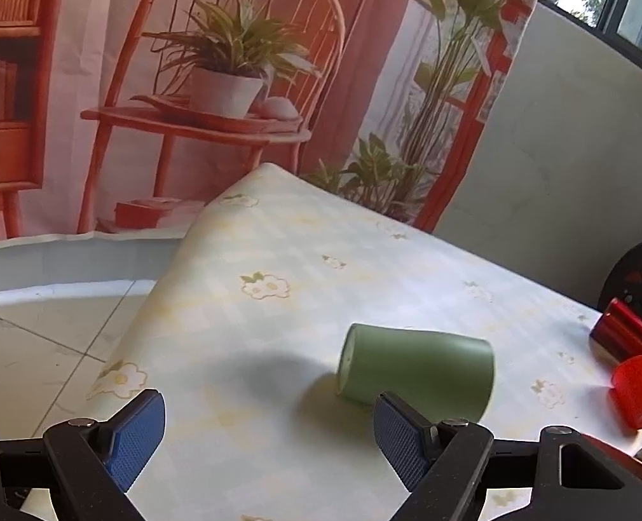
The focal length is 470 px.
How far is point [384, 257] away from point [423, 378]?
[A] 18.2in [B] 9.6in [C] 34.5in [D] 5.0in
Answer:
B
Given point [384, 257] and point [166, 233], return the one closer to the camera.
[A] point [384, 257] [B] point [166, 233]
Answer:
A
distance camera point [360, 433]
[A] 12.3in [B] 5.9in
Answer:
A
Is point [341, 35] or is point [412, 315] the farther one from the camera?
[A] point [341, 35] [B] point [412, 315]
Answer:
A
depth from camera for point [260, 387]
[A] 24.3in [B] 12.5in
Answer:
B
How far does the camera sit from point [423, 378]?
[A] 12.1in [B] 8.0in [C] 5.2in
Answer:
A
